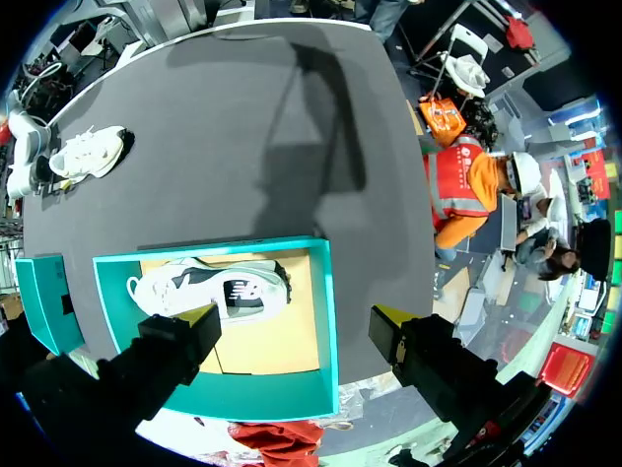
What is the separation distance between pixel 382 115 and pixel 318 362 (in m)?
0.554

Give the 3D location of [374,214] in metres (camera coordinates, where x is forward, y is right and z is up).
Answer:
(0.396, 0.124, 0.038)

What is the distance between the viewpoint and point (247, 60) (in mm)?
352

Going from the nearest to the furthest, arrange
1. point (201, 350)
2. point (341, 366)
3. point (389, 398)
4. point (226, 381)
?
point (201, 350), point (226, 381), point (341, 366), point (389, 398)

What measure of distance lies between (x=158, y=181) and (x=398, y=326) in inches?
18.01

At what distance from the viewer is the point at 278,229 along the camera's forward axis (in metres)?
0.371

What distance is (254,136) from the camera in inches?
14.22

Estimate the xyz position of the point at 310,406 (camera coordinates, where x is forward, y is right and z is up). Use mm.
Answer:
(268, 1, -298)

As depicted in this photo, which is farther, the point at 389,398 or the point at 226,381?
the point at 389,398

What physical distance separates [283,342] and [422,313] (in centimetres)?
32.4

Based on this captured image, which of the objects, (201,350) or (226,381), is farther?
(226,381)

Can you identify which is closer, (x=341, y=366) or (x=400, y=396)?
(x=341, y=366)

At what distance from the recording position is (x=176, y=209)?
34.2cm

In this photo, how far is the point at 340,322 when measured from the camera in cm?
39.1

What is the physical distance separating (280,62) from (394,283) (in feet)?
1.846

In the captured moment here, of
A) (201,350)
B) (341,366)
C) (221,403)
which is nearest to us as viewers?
(201,350)

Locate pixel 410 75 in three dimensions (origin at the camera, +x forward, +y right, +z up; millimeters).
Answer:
(1299, 901, 1403)

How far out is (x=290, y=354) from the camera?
1.211ft

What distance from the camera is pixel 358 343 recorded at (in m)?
0.397

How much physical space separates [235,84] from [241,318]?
465 millimetres

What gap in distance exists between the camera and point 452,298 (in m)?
1.302

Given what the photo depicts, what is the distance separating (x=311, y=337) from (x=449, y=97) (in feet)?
6.641

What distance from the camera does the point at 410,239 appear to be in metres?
0.410
